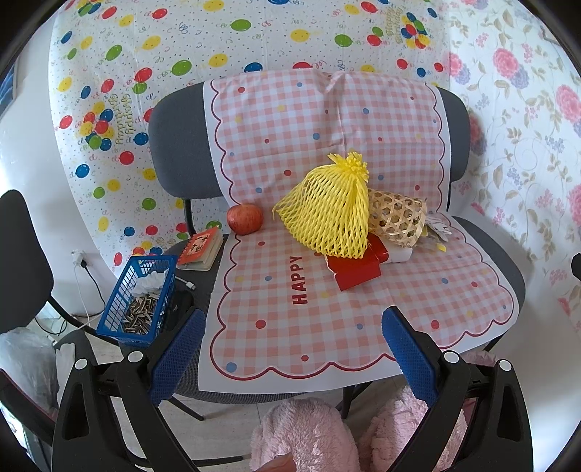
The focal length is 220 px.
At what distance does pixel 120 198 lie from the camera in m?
0.520

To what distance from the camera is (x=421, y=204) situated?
0.305 meters

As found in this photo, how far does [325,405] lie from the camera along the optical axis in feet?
0.876

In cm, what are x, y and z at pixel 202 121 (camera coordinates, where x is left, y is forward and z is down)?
(19.1, 39.6, -26.7)

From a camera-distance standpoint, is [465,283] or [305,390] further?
[465,283]

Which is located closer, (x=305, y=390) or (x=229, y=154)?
(x=305, y=390)

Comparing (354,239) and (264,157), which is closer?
(354,239)

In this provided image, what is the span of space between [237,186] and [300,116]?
20.4cm

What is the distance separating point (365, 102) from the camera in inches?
15.50

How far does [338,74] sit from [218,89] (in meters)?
0.264

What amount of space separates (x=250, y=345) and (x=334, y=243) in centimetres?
19.2

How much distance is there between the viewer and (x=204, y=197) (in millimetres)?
490

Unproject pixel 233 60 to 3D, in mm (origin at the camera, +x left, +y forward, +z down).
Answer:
(141, 385, -451)

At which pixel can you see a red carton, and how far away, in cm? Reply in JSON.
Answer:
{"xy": [354, 271], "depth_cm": 32.6}

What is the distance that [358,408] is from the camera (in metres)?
0.546

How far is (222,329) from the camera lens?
0.303 m

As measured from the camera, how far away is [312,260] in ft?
1.294

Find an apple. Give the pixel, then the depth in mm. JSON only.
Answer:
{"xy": [245, 219], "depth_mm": 474}

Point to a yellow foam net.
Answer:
(327,214)

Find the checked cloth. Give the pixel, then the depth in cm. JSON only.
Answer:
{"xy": [320, 320], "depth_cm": 30.0}

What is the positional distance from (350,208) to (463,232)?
0.365m

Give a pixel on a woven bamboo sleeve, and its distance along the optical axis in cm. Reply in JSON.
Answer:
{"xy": [398, 218], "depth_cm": 31.3}
